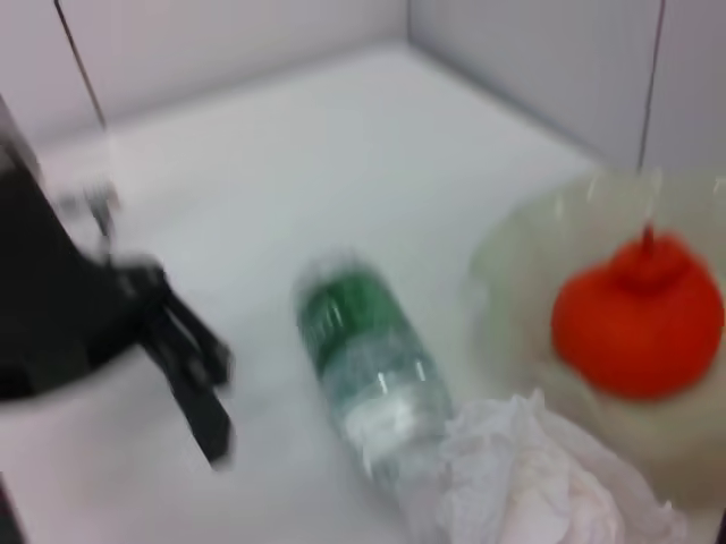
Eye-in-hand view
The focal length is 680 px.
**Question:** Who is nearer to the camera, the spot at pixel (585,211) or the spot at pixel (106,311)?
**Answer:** The spot at pixel (106,311)

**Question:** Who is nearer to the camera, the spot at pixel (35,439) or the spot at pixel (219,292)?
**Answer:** The spot at pixel (35,439)

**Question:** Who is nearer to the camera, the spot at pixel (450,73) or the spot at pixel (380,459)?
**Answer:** The spot at pixel (380,459)

